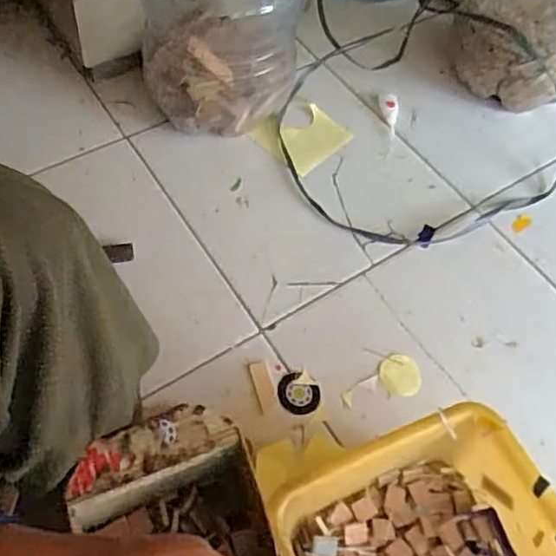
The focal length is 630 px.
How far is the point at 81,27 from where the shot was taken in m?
0.954

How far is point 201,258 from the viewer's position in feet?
2.897

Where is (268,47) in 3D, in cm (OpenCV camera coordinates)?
(-1.3, -32.2, 84.5)

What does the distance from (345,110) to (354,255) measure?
0.283 m

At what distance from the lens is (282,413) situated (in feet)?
2.610

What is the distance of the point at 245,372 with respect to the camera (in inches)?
32.21

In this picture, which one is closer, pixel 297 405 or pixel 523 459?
pixel 523 459

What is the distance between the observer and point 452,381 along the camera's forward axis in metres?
0.834

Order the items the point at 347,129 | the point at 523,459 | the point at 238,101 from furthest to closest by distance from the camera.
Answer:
the point at 347,129
the point at 238,101
the point at 523,459

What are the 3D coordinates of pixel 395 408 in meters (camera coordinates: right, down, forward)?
(0.142, 0.156, 0.811)

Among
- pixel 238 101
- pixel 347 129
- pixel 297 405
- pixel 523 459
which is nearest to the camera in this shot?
pixel 523 459

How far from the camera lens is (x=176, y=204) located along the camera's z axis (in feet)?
3.036

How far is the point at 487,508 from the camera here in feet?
2.369

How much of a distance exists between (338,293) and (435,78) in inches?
18.11

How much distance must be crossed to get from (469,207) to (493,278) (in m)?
0.126

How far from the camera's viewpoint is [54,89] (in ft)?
3.459

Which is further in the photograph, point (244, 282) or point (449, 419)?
point (244, 282)

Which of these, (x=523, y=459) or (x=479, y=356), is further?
(x=479, y=356)

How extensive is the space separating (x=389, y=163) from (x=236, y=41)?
32.2cm

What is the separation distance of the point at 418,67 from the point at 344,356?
56.1 centimetres

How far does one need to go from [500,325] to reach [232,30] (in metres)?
0.538

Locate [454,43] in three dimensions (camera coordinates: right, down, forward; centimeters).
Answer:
(30.3, -40.2, 105.2)

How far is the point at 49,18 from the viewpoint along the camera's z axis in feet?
3.176
